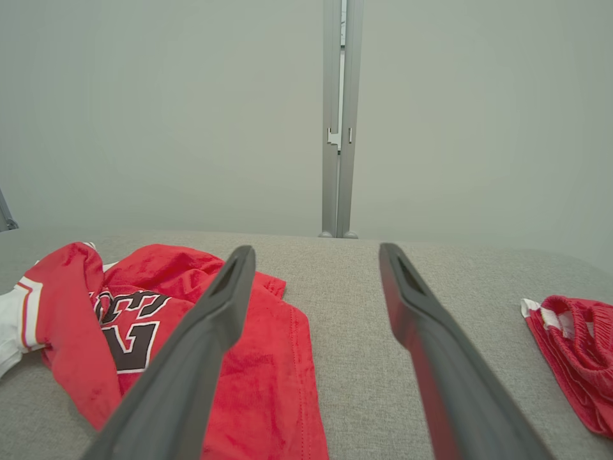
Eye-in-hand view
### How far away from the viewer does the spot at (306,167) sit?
76.6 cm

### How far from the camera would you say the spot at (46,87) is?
75.9 cm

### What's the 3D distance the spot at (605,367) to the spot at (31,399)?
44.3 cm

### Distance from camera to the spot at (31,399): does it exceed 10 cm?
yes

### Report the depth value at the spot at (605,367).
22.4 cm

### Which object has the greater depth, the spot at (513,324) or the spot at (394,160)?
the spot at (394,160)

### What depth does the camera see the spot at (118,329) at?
28.0 cm

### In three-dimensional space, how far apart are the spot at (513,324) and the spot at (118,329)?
38.2 cm

